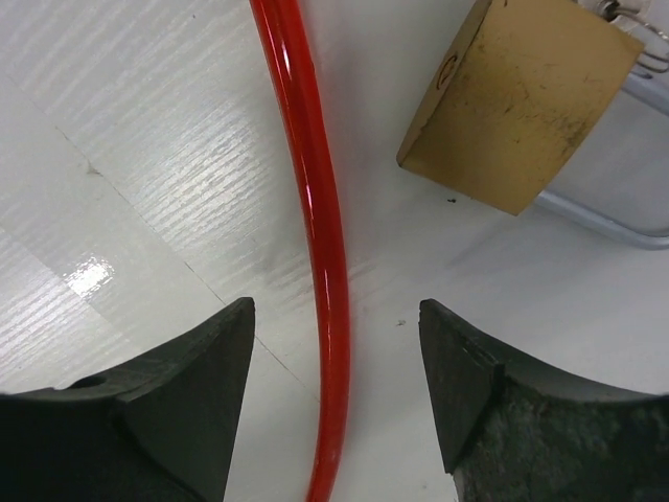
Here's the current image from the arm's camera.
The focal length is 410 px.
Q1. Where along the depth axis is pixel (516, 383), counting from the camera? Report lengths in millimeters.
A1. 71 millimetres

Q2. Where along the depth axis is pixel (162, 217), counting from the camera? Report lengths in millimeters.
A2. 150 millimetres

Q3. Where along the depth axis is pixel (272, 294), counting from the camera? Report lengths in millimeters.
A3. 165 millimetres

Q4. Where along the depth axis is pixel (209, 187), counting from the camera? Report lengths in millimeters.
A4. 145 millimetres

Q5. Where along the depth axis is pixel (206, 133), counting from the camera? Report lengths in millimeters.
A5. 136 millimetres

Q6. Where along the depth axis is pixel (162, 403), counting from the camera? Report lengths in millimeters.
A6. 73 millimetres

